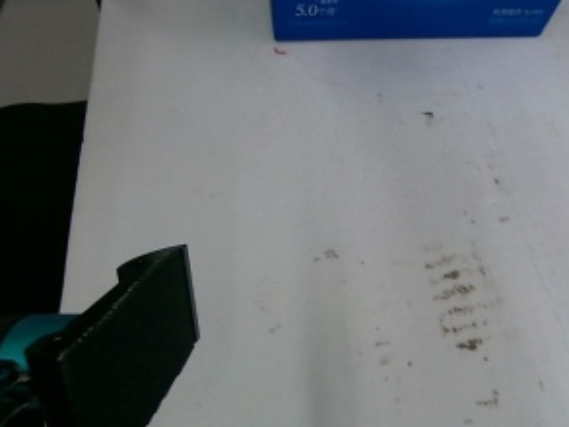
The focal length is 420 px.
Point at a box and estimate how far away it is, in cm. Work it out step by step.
Position in the image: (307, 20)
Edge pixels: (272, 20), (546, 20)
Size in the image = 546 - 272 = 274 px
True size ~ 24.1 cm
Distance from the camera = focal length * true size / size in the image = 420 * 24.1 / 274 = 36.9 cm
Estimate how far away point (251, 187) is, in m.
0.294
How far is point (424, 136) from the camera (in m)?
0.327
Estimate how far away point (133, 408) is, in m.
0.073
